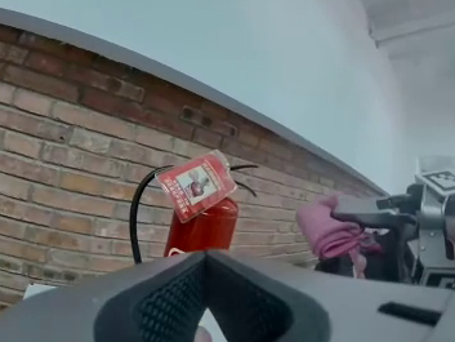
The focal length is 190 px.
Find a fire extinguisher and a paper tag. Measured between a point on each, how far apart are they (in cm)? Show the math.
Fire extinguisher: at (209, 230), depth ≈ 33.5 cm
Paper tag: at (197, 185), depth ≈ 33.8 cm
Gap in the image plane ≈ 8.4 cm
Depth gap = 33.8 − 33.5 = 0.3 cm
Straight-line distance = √(gap in the image plane² + depth gap²) = √(8.4² + 0.3²) = 8.4 cm
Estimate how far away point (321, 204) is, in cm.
25.5
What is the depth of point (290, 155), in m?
0.920
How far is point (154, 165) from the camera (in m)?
0.596
